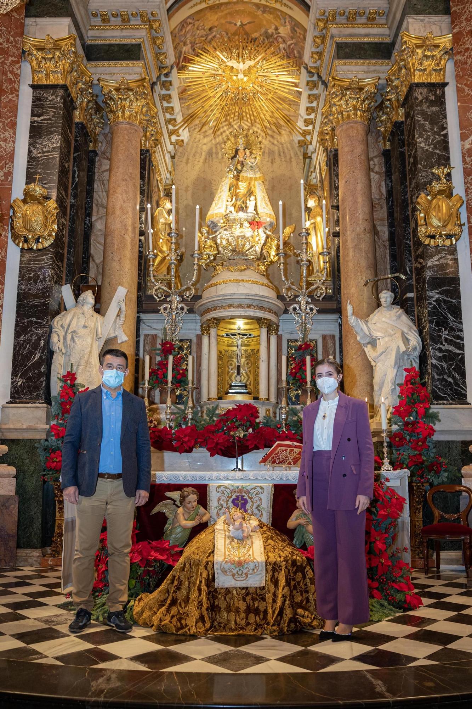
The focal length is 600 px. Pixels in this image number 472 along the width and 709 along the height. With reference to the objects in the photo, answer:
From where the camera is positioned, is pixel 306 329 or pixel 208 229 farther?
pixel 208 229

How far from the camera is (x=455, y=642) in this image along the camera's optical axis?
380cm

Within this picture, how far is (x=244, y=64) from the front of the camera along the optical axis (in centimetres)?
1455

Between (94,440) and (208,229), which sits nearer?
(94,440)

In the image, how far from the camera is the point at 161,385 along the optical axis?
8.72 meters

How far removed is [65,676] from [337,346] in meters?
8.62

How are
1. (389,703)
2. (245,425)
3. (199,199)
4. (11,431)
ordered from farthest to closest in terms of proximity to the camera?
(199,199) → (11,431) → (245,425) → (389,703)

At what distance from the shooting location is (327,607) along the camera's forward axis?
391cm

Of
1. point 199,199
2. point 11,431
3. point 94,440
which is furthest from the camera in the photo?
point 199,199

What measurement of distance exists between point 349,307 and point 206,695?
18.3 feet

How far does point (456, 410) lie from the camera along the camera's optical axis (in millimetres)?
7844

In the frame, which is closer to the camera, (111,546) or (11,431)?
(111,546)

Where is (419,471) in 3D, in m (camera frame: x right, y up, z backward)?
(2.15, -1.37, -7.02)

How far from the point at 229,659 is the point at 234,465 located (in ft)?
9.36

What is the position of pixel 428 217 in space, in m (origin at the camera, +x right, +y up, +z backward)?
(2.74, 1.95, -8.54)

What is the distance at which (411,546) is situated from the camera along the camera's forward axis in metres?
6.88

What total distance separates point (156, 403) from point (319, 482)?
22.8 feet

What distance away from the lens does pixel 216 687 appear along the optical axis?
2.94 meters

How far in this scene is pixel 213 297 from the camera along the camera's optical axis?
31.5 feet

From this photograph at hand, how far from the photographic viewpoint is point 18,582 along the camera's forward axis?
19.3ft

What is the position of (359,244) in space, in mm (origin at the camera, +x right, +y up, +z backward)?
(2036, 1817, -9914)

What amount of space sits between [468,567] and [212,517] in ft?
10.0

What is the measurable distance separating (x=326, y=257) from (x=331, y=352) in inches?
149
